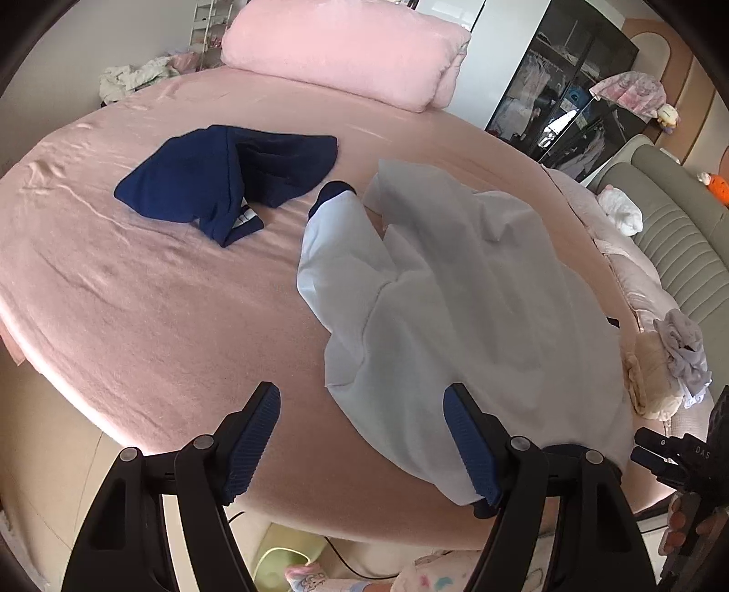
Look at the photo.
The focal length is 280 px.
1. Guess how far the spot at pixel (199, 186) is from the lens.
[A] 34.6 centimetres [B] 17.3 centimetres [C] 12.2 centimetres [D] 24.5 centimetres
[B] 17.3 centimetres
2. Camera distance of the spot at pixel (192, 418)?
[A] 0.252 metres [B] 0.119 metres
[B] 0.119 metres
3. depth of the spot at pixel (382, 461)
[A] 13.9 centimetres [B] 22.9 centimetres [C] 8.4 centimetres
[A] 13.9 centimetres
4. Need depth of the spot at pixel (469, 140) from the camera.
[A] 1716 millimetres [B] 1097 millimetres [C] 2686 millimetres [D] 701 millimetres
[D] 701 millimetres
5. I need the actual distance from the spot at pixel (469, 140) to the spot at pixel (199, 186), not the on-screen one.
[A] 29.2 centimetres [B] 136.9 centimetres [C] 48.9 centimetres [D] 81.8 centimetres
[D] 81.8 centimetres
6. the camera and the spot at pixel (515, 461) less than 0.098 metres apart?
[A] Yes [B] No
[A] Yes
